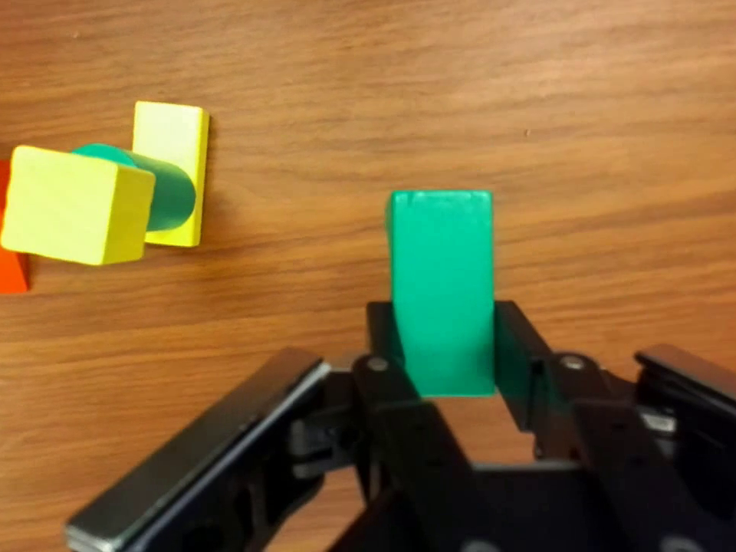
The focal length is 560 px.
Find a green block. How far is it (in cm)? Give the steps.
Location: (443, 287)
Edge pixels: (439, 190), (444, 396)
Apparent size = √((444 − 439)² + (396 − 190)²) = 206 px
Actual size ≈ 5.8 cm
Depth = focal length × actual size ÷ apparent size = 560 × 5.8 ÷ 206 = 15.8 cm
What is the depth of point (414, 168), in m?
0.248
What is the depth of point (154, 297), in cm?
25.7
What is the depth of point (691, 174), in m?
0.243
